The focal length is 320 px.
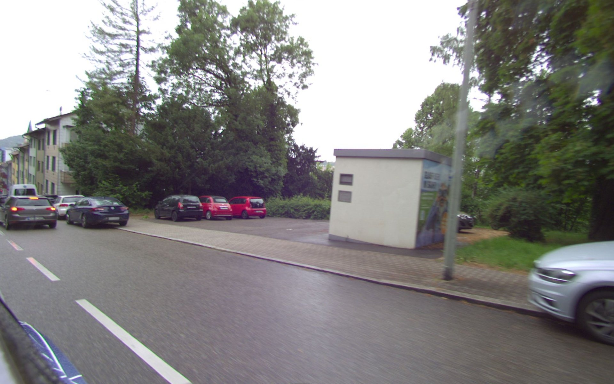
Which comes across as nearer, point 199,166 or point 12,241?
point 12,241

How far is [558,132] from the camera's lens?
1102 cm

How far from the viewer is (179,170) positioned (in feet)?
89.2

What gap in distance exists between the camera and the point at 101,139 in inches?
1044

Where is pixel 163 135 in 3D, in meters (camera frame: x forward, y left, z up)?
(22.19, 9.63, 3.76)

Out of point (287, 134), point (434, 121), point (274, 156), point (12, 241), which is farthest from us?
point (434, 121)

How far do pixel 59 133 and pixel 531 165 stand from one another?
1508 inches

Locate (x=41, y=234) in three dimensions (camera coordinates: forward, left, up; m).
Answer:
(12.46, 10.17, -1.64)

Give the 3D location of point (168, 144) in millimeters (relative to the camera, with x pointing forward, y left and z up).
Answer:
(22346, 9381, 3131)

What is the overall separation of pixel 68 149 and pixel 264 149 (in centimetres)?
1610

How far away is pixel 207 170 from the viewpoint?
22.5 meters

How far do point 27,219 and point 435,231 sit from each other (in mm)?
15331

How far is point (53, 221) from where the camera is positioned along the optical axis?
13338 millimetres

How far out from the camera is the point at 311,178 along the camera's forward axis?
124 ft

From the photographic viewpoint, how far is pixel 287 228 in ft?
48.7

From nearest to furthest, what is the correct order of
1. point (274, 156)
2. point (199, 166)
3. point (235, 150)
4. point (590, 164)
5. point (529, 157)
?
1. point (590, 164)
2. point (529, 157)
3. point (199, 166)
4. point (235, 150)
5. point (274, 156)

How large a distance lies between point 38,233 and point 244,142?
59.2 ft

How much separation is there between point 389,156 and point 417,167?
901mm

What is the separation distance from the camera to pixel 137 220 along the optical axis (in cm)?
1928

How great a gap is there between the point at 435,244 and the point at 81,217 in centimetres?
1570

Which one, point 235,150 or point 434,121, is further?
point 434,121

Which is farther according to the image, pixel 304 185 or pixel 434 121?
pixel 434 121

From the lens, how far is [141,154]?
22.6 meters
